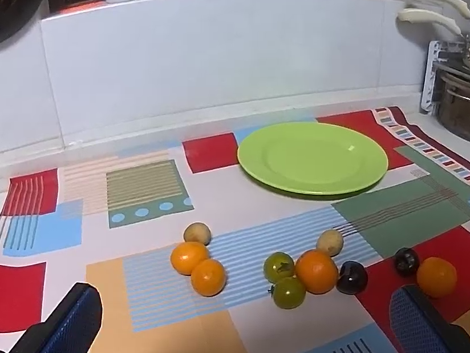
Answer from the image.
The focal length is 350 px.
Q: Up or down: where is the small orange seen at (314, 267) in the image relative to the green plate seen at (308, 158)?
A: Down.
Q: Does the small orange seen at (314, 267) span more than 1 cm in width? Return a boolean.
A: True
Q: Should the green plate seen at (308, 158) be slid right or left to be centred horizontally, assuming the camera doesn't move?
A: Left.
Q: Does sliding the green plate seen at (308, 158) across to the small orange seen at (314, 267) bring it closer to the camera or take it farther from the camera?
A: Closer.
